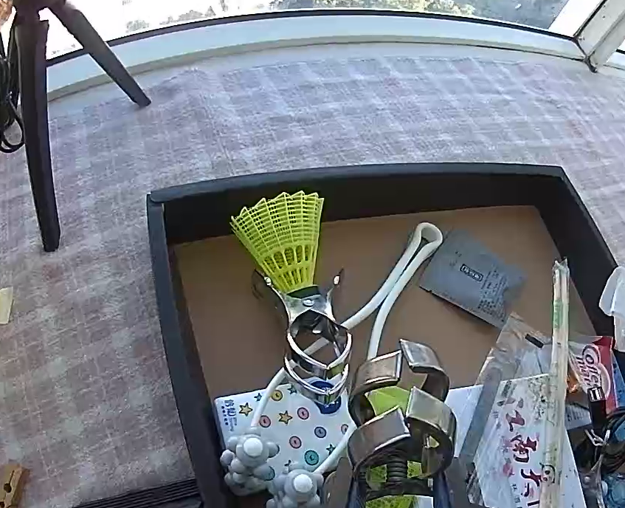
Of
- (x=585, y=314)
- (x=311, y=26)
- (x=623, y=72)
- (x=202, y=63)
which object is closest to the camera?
(x=585, y=314)

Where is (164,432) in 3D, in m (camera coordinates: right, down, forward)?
(-0.091, 0.098, 0.241)

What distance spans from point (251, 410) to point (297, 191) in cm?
14.2

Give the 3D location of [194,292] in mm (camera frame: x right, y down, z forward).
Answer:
(-78, 23, 291)

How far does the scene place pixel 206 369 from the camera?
0.265m

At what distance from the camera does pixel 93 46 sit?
28.8cm

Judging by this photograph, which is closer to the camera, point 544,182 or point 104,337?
point 104,337

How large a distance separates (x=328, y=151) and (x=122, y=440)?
10.76 inches

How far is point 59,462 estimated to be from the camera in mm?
220

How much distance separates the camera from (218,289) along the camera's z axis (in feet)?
0.969

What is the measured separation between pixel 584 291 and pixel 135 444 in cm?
37.2

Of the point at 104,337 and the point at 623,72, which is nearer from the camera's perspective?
the point at 104,337

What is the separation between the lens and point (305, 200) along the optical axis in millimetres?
288

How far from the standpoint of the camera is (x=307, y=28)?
1.528 feet

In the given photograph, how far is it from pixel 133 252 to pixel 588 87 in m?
0.693

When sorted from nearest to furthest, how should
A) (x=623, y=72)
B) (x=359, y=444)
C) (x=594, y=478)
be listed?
1. (x=359, y=444)
2. (x=594, y=478)
3. (x=623, y=72)

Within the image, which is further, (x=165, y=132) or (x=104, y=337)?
(x=165, y=132)

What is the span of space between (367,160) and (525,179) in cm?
13.8

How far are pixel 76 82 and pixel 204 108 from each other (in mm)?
139

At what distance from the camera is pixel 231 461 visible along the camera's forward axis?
0.599ft

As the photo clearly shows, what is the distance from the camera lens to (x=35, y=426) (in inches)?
8.97

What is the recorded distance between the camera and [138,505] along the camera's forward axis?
210 millimetres

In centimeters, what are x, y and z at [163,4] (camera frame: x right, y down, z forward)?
(-15.8, -25.5, 39.1)
